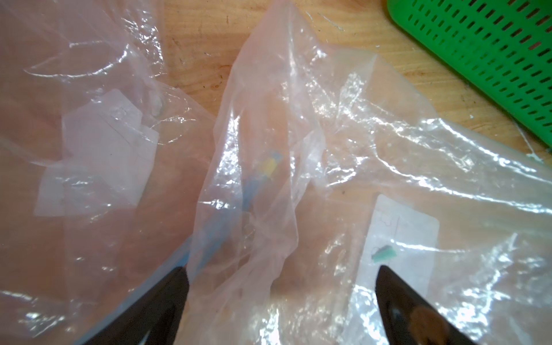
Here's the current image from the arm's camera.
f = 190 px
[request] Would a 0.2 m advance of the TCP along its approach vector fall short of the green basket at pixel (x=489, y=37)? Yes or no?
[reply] No.
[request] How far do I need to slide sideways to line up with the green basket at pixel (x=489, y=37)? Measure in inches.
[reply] 6.6 in to the right.
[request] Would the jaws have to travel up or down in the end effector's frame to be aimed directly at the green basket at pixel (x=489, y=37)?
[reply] Up.
